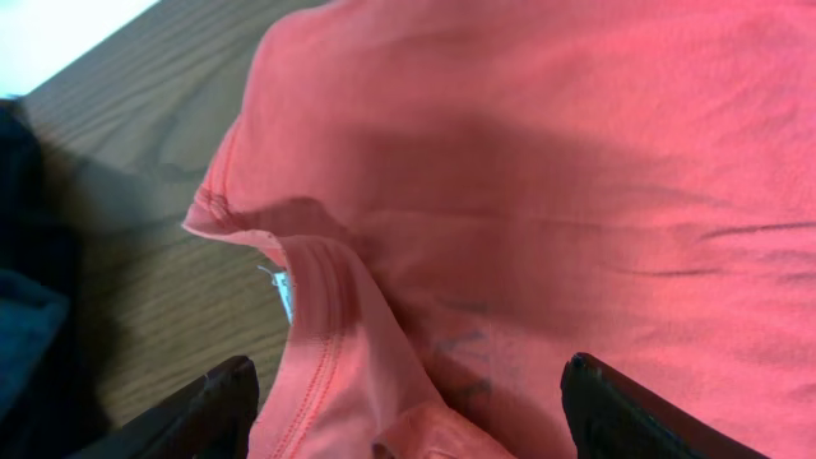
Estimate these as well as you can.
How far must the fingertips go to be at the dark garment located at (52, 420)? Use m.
0.202 m away.

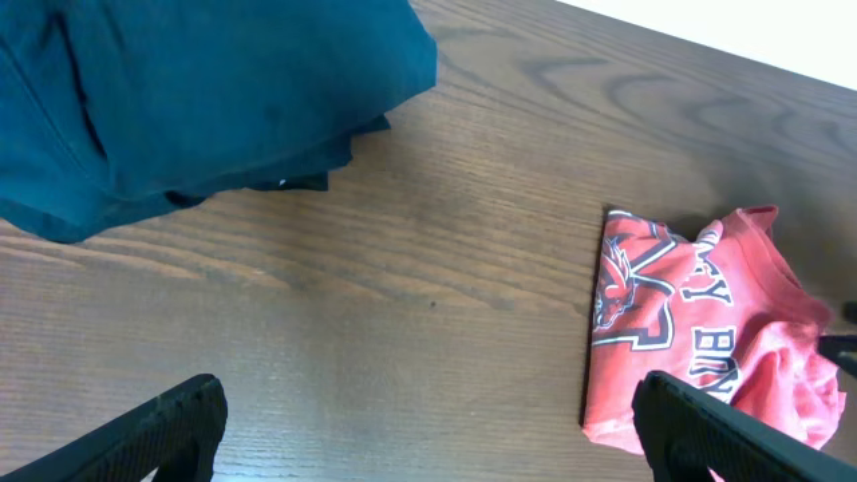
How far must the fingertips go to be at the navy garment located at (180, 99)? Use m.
0.216 m away.

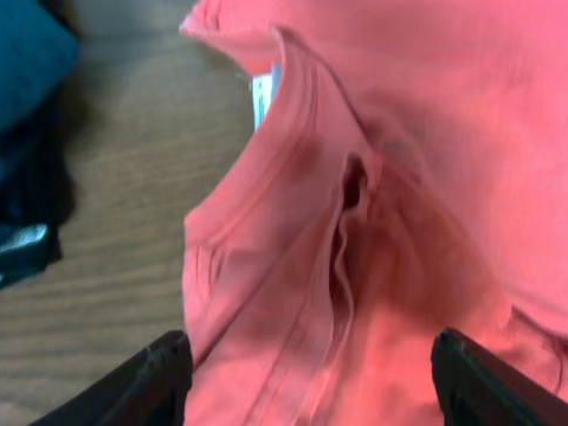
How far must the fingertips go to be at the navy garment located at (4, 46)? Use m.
0.172 m away.

